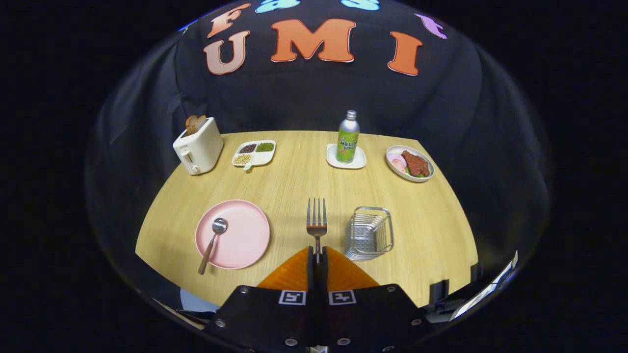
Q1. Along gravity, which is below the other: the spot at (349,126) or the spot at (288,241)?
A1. spot at (288,241)

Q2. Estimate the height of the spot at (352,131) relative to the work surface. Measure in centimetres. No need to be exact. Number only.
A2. 14

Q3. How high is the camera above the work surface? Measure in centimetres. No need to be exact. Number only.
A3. 34

